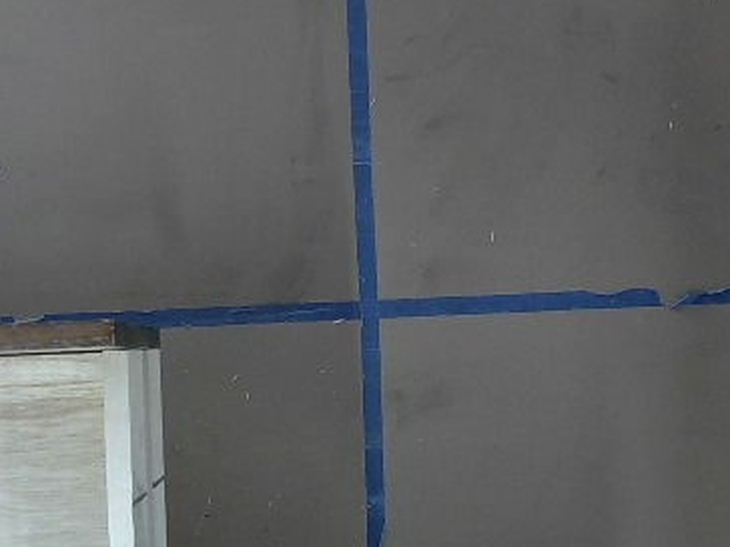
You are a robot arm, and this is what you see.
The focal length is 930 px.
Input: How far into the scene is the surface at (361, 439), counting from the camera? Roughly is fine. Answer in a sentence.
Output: The surface at (361, 439) has a depth from the camera of 0.49 m.
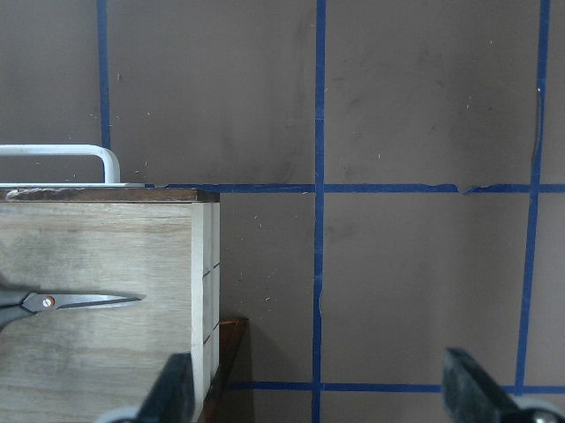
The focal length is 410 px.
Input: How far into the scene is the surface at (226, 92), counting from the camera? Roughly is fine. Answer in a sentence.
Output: The surface at (226, 92) has a depth from the camera of 0.45 m.
